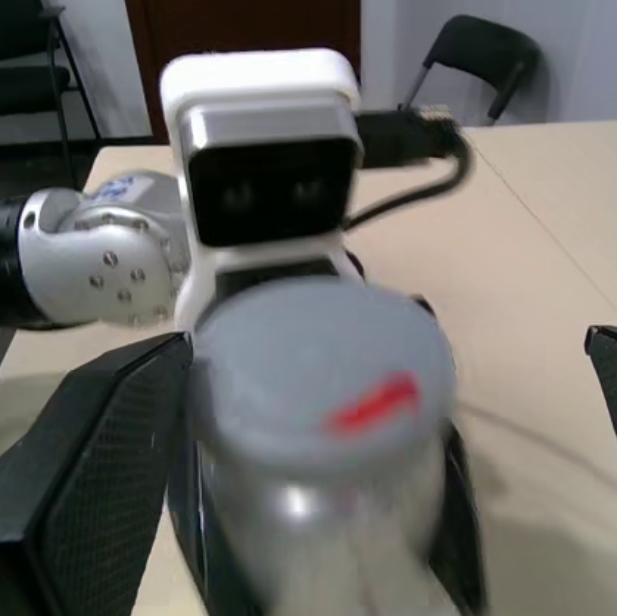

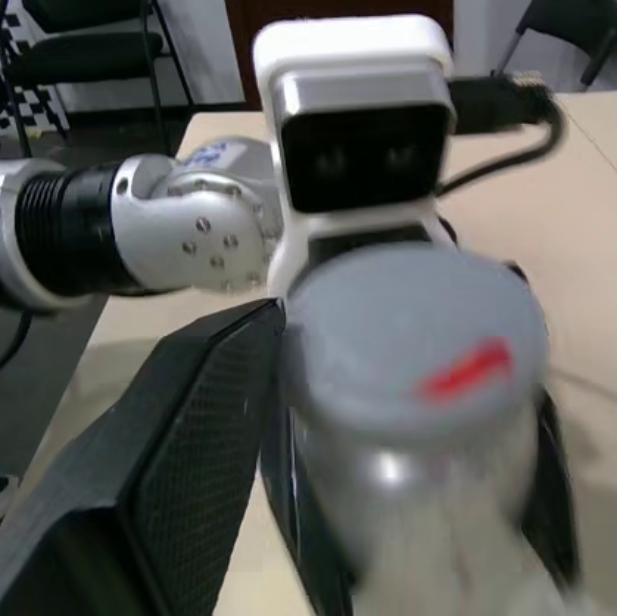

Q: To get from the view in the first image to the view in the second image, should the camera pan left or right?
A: left
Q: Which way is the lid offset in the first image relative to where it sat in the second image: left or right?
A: left
